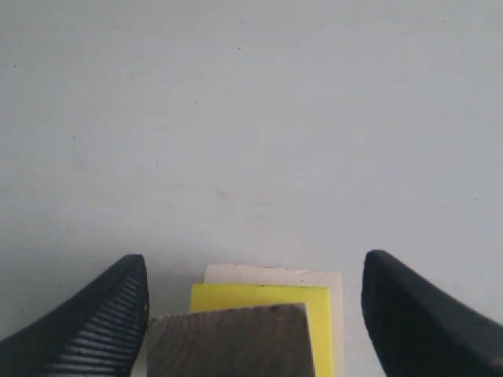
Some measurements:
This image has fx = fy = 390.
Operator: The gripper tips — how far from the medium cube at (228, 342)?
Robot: Roughly 1.9 cm.
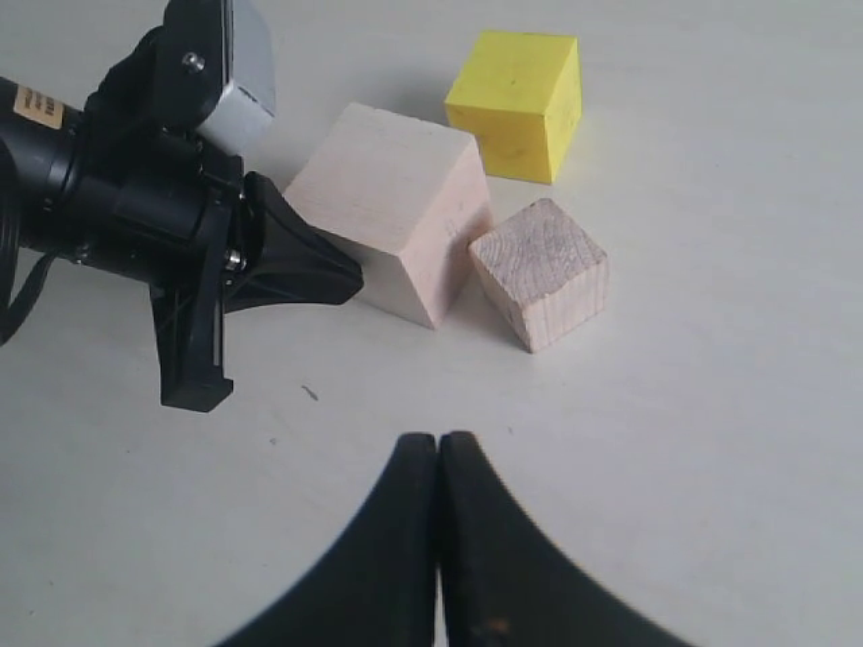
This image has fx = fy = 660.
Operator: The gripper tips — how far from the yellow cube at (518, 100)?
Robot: Roughly 28.7 cm.
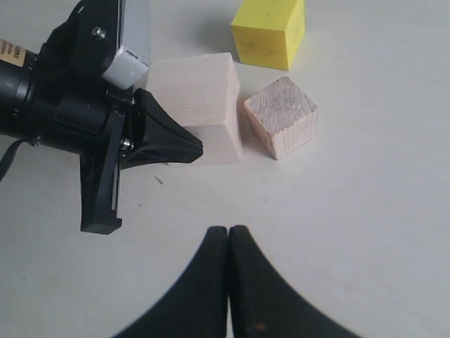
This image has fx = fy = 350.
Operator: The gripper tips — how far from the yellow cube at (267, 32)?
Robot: Roughly 28.6 cm.
